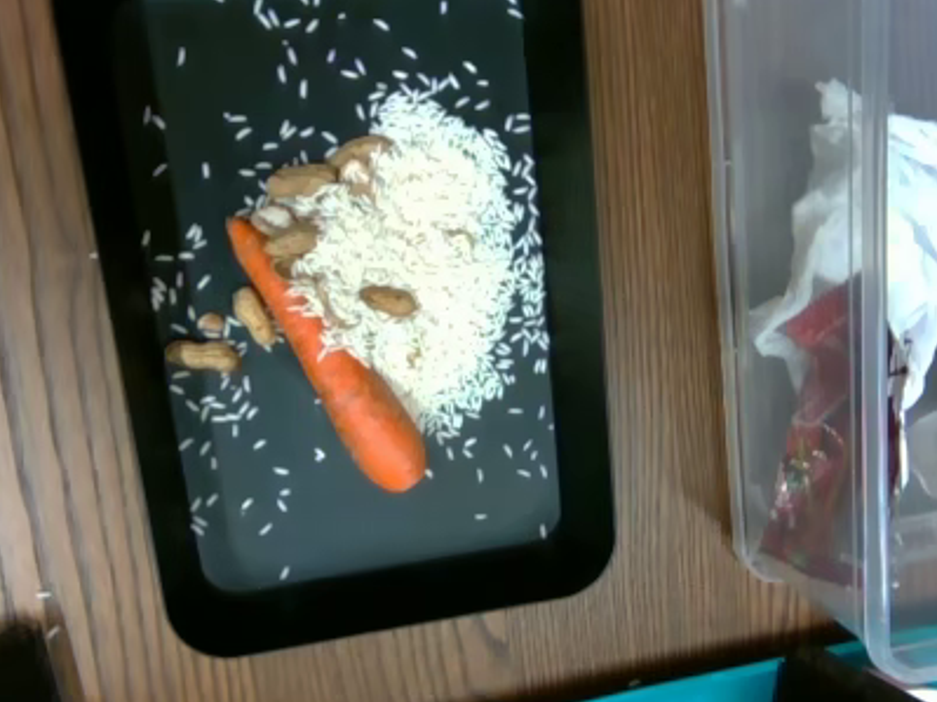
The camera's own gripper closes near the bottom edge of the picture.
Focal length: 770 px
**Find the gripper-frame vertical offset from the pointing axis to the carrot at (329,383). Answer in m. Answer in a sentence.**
The gripper's vertical error to the carrot at (329,383), expressed in its own frame, is 0.054 m down.

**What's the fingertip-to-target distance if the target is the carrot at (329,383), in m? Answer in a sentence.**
The carrot at (329,383) sits 0.216 m from the gripper's fingertips.

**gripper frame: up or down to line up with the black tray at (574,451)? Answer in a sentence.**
To aim directly at the black tray at (574,451), the end effector must shift, in its own frame, down.

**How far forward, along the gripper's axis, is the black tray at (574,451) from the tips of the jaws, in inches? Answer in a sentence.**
The fingertips would draw even with the black tray at (574,451) after a forward move of 9.2 in.

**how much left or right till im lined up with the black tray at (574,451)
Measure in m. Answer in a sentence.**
The arm's lateral step to align the jaws with the black tray at (574,451) is 0.073 m to the right.

